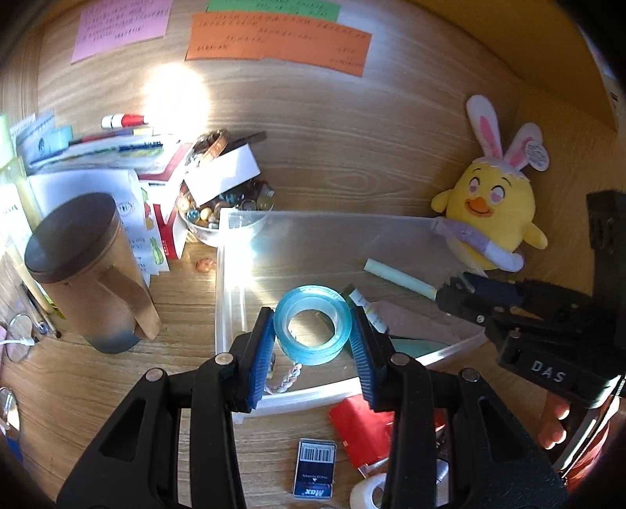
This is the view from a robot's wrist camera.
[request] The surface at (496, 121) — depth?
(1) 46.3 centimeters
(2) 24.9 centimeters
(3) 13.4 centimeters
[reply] 2
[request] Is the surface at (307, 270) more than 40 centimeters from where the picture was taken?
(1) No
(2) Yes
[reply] 1
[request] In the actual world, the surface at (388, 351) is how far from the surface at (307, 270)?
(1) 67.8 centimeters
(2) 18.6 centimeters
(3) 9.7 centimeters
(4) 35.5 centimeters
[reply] 2
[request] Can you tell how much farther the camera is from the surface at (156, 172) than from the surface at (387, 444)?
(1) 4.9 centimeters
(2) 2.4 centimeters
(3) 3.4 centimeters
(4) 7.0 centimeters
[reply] 1
